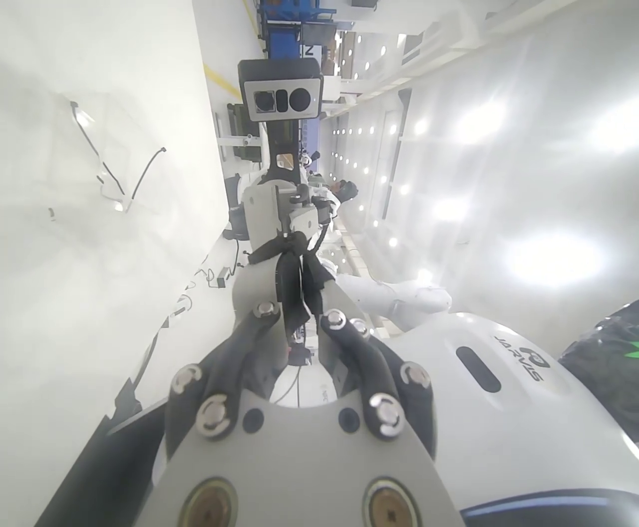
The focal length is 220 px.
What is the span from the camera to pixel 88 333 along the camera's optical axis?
23.1 cm

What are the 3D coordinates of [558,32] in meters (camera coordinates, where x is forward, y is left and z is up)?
(2.752, -3.112, 2.834)

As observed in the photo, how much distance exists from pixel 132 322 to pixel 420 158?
19.215 ft

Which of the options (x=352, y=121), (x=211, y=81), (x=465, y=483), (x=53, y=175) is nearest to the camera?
(x=53, y=175)

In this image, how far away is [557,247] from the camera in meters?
2.81

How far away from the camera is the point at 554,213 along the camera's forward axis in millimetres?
2829

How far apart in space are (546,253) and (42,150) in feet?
14.17

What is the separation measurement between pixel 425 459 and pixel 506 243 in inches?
177.07

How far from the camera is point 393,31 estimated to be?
4.41m

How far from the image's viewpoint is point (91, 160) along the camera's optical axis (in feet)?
0.79

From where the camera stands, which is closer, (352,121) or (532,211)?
(532,211)

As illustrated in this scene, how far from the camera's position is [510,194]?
10.856ft

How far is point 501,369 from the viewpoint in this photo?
300 mm

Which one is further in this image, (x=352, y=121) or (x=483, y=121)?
(x=352, y=121)

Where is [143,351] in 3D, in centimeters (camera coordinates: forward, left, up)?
(31.5, 23.2, -12.6)

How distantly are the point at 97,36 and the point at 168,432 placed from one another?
407mm

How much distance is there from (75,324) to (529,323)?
4476 mm

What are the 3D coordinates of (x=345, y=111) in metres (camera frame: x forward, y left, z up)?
(6.355, -1.080, 4.299)

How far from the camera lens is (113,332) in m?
0.26

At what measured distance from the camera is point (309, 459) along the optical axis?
52 mm

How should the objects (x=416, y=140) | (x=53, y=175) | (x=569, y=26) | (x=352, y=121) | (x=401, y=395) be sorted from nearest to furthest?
(x=401, y=395), (x=53, y=175), (x=569, y=26), (x=416, y=140), (x=352, y=121)

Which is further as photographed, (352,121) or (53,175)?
(352,121)

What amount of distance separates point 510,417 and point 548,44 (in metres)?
4.85
